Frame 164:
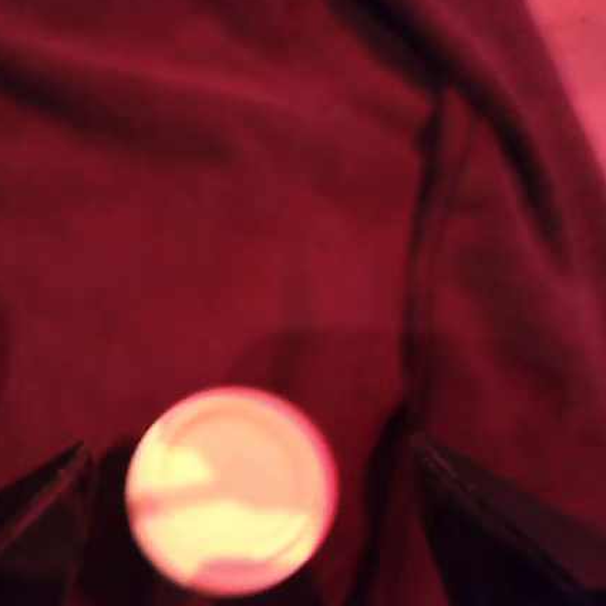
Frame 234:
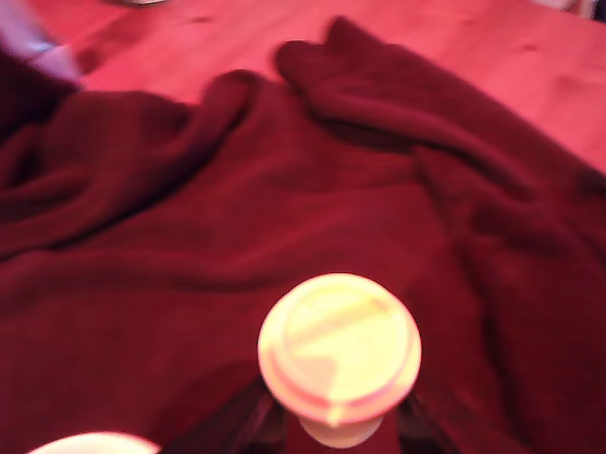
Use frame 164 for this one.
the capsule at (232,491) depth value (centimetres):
11
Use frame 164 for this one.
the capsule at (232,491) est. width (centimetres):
4
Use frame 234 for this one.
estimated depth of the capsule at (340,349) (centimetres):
11
